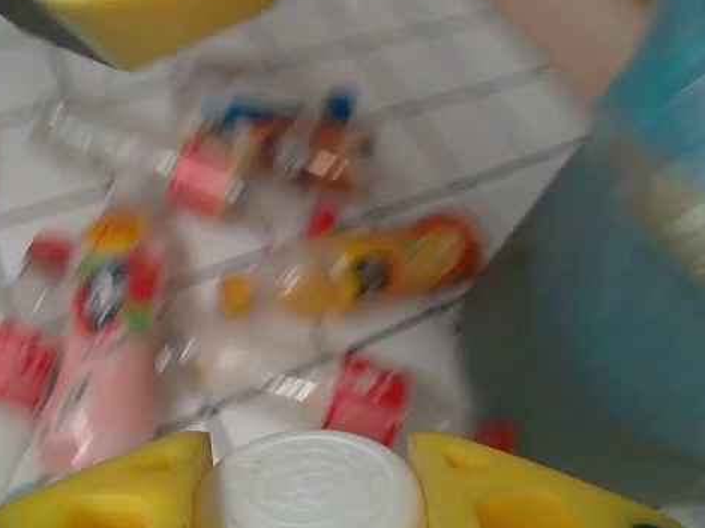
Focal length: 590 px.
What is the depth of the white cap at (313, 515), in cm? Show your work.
True size ~ 3.0 cm
Endpoints: (195, 515), (423, 515)
Size in pixels = 423 - 195 = 228 px
Distance from the camera = focal length * true size / size in pixels = 590 * 3.0 / 228 = 7.8 cm
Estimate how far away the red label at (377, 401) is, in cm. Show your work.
True size ~ 4.6 cm
Endpoints: (335, 389), (405, 410)
Size in pixels = sqrt((405 - 335)**2 + (410 - 389)**2) = 73 px
Distance from the camera = focal length * true size / size in pixels = 590 * 4.6 / 73 = 37.2 cm
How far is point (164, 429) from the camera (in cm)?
39.5
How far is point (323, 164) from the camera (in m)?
0.476
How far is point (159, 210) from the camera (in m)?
0.460
